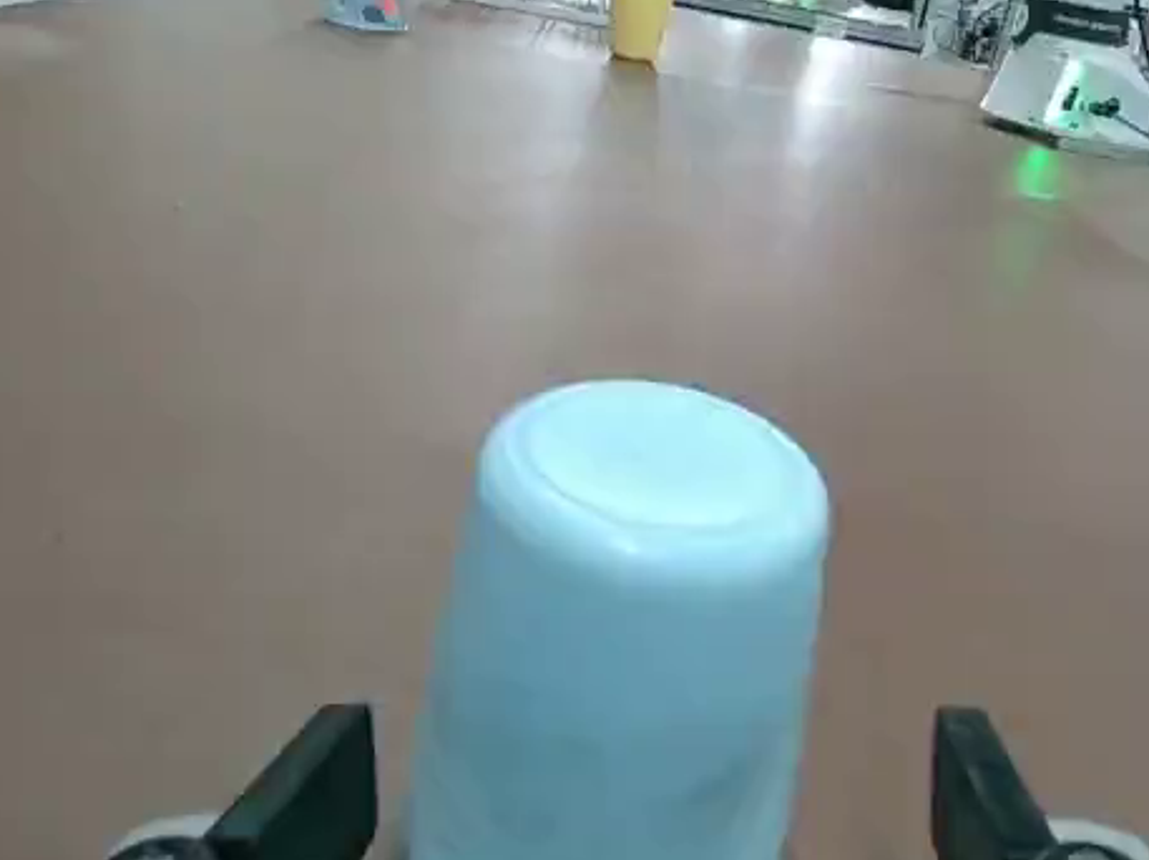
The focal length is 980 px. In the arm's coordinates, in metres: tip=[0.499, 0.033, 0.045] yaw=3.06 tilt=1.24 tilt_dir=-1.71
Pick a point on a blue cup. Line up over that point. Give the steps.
Blue cup: pixel (619, 680)
Spot straight below the gripper: (659, 722)
Gap right in the image ≈ -0.007 m
Gap up in the image ≈ -0.009 m (measured parallel to the ground, though from here the point appears above the landing spot)
Image right, in the arm's axes = (cos(yaw), sin(yaw)) = (cos(3.06), sin(3.06)) = (-0.997, 0.082)
Image up, in the arm's axes = (-sin(yaw), cos(yaw)) = (-0.082, -0.997)
Move = gap right × image right + gap up × image up = -0.007 × (-0.997, 0.082) + (-0.009) × (-0.082, -0.997) = (0.008, 0.008) m
Target = tip + move = (0.499, 0.033) + (0.008, 0.008) = (0.507, 0.041) m
Distance to move = √(0.008² + 0.008²) = 0.011 m
Lined up before the move (within 0.02 m)? 0.011 < 0.02, so yes
